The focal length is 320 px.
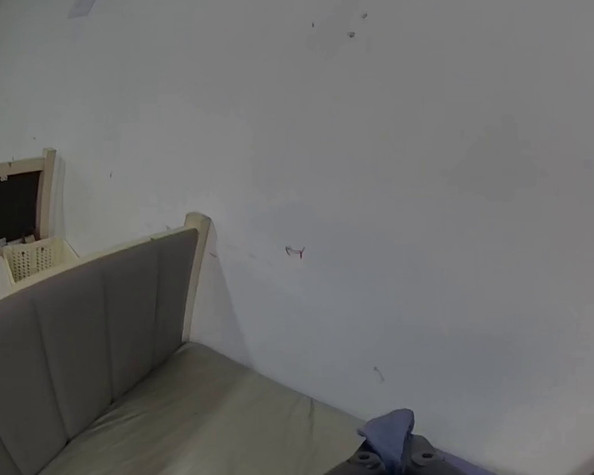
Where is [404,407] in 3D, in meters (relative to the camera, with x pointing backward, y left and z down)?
(-0.773, -0.284, 0.471)

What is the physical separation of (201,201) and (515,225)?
799mm

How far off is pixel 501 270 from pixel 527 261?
2.73 inches

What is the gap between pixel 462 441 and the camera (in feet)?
2.378

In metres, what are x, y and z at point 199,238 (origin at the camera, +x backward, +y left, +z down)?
(-0.868, 0.265, -0.006)

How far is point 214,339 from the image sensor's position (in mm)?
958

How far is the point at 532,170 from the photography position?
57.6 centimetres

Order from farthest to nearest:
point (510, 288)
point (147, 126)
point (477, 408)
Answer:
point (147, 126) > point (477, 408) > point (510, 288)

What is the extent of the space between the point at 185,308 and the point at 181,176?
368 millimetres

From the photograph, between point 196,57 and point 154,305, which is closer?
point 154,305

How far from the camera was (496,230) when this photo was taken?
0.625 metres

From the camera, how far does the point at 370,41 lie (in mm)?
672

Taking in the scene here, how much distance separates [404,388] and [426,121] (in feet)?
2.237

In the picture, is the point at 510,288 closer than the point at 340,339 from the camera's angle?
Yes

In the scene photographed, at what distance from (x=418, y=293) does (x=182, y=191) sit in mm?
698

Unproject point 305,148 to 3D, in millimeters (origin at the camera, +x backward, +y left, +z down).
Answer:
(-764, -12, -210)

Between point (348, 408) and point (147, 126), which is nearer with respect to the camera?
point (348, 408)

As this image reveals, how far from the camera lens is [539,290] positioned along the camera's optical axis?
0.600 m

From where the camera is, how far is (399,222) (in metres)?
0.708

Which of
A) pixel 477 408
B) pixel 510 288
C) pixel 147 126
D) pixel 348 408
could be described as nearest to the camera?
pixel 510 288

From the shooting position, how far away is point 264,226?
32.78 inches

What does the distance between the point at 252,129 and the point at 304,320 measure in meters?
0.508

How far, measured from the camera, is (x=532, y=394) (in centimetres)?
63.0
